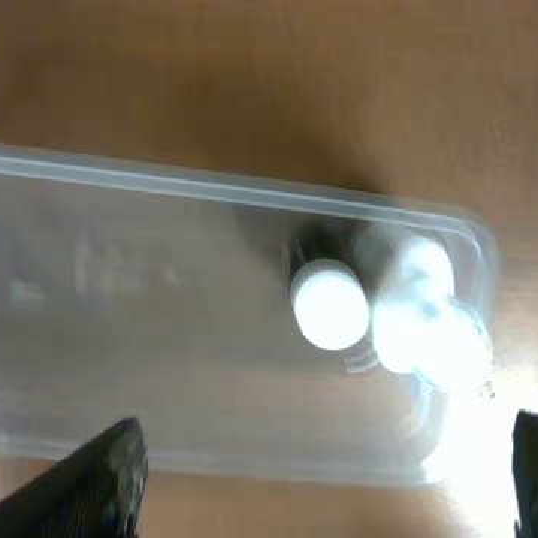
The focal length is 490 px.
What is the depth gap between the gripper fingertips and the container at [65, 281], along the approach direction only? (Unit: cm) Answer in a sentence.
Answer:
Counting only the direction the gripper points, the container at [65, 281] is ahead of the jaw tips by 19.9 cm.
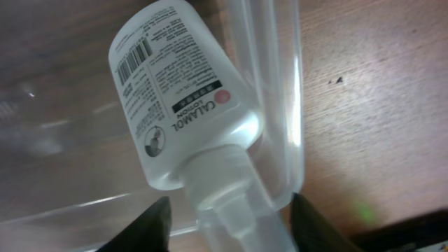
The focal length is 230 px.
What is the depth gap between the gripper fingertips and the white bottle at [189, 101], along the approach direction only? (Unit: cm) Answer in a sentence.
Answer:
Counting only the direction the gripper points, the white bottle at [189, 101] is ahead of the jaw tips by 1.7 cm.
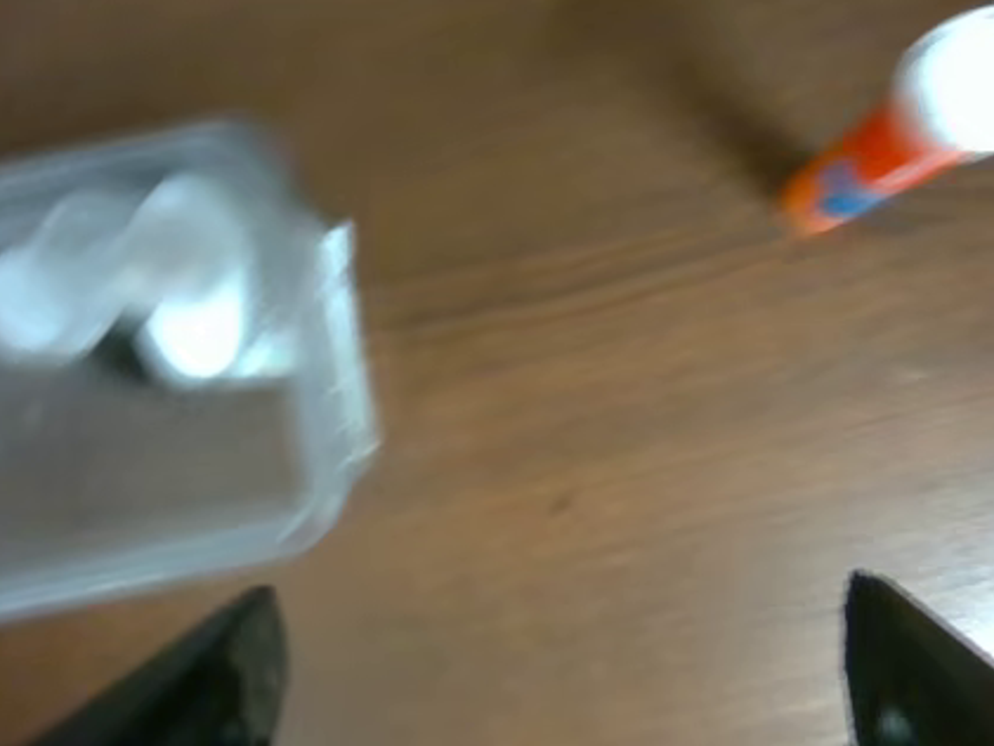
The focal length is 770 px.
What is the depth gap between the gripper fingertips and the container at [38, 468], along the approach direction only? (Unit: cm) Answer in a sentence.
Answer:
Counting only the direction the gripper points, the container at [38, 468] is ahead of the jaw tips by 20.7 cm.
